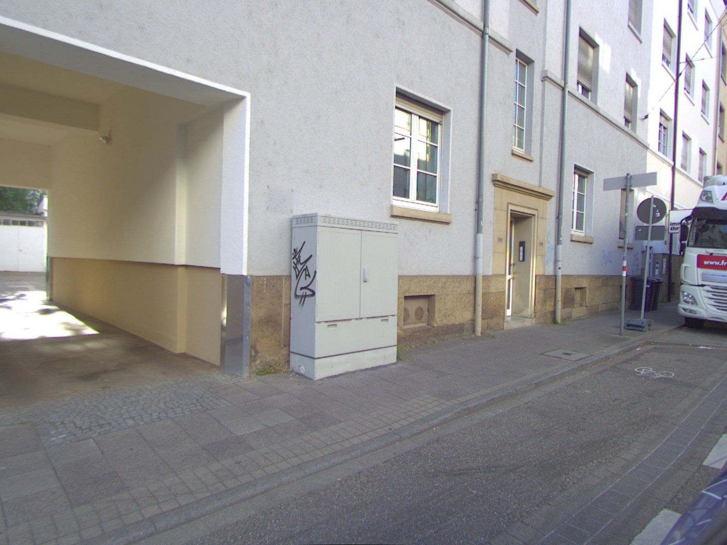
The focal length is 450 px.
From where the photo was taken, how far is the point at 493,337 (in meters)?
8.04

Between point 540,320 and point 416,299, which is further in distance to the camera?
point 540,320

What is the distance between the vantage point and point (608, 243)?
1333 cm

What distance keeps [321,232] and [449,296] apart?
3.40 metres

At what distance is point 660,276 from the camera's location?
15.0m

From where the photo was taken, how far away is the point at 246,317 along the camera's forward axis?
507 cm

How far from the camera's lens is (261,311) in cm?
522

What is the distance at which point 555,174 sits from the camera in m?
10.7

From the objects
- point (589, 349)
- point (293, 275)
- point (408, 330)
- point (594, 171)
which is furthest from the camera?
point (594, 171)

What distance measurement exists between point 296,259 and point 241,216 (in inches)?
32.3

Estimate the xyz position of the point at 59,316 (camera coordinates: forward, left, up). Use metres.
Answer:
(9.15, 6.25, -0.87)

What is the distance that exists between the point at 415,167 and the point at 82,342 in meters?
5.74

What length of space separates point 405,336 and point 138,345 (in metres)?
3.95

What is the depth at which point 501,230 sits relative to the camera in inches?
354

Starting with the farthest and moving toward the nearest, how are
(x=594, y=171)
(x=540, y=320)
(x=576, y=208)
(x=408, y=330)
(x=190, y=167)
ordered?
(x=594, y=171) > (x=576, y=208) > (x=540, y=320) > (x=408, y=330) > (x=190, y=167)

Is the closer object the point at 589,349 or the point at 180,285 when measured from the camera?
the point at 180,285

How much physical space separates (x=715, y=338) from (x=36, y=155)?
1689 cm

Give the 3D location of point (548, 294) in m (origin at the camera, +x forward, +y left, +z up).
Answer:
(10.57, -4.30, -0.48)

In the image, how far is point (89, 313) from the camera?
376 inches

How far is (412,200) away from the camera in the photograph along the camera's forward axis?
7.37 m

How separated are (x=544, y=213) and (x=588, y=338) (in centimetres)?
308

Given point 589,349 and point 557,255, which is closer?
point 589,349

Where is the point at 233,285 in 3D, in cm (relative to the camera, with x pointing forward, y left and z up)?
(514, 149, -14)
